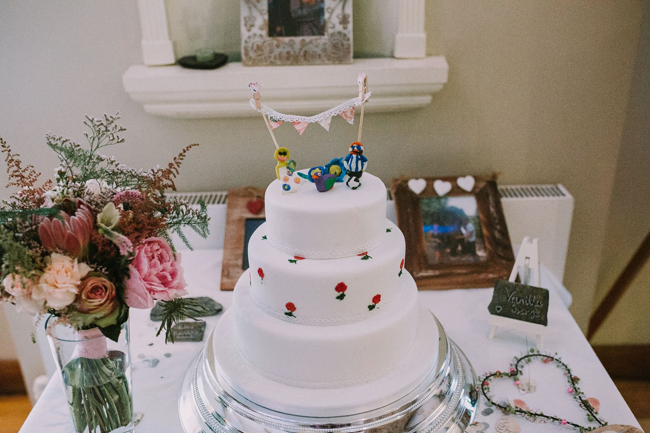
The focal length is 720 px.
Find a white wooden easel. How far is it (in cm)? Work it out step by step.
Position in the image: (527, 271)
Edge pixels: (518, 329), (530, 238)
Size in the image = √((530 − 518)² + (329 − 238)²) = 92 px
Actual size ≈ 14.2 cm
Distance = focal length × actual size ÷ size in the image = 720 × 14.2 ÷ 92 = 111.1 cm
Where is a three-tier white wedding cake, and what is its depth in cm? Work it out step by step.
Position in the image: (325, 307)
Edge pixels: (313, 416), (340, 184)
Size in the image = √((340 − 313)² + (416 − 184)²) = 234 px
Actual size ≈ 30.0 cm
Distance = focal length × actual size ÷ size in the image = 720 × 30.0 ÷ 234 = 92.3 cm
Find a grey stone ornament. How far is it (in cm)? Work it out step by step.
Position in the image: (201, 301)
Edge pixels: (149, 313), (222, 305)
Size in the image = √((222 − 149)² + (313 − 305)²) = 73 px
Actual size ≈ 12.0 cm
Distance = focal length × actual size ÷ size in the image = 720 × 12.0 ÷ 73 = 118.4 cm
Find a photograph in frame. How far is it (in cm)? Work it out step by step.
Position in the image: (454, 231)
Edge pixels: (399, 178), (499, 279)
Size in the image = √((499 − 399)² + (279 − 178)²) = 142 px
Actual size ≈ 25.0 cm
Distance = focal length × actual size ÷ size in the image = 720 × 25.0 ÷ 142 = 126.8 cm
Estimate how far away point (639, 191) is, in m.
1.379
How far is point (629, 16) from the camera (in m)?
1.261
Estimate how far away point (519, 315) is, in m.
1.089
